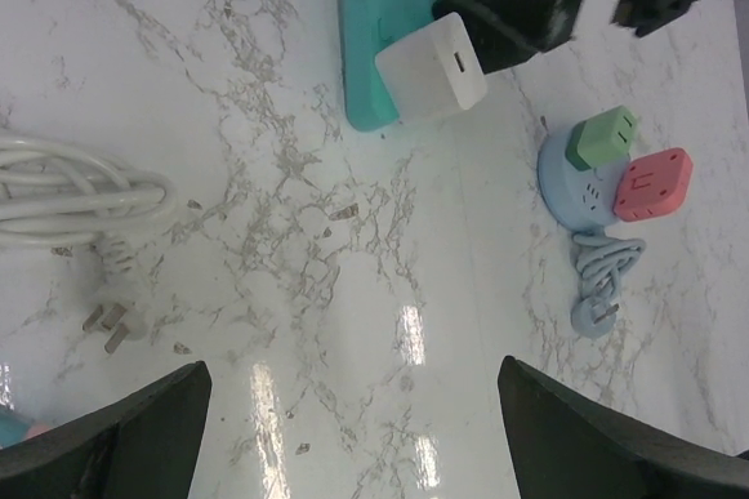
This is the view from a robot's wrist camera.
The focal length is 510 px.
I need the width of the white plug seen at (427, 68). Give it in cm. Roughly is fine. 6 centimetres
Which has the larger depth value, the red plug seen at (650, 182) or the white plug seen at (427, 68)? the red plug
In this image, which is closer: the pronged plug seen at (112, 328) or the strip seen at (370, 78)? the pronged plug
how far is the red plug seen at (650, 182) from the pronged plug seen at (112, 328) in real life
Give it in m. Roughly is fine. 0.44 metres
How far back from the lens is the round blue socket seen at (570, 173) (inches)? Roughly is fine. 17 inches
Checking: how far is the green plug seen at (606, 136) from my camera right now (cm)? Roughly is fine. 41 centimetres
